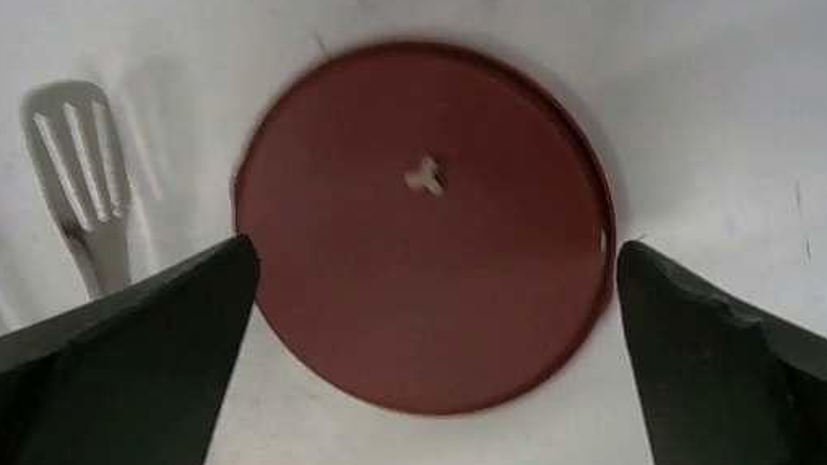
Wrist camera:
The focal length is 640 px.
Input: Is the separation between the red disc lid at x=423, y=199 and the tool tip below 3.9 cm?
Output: no
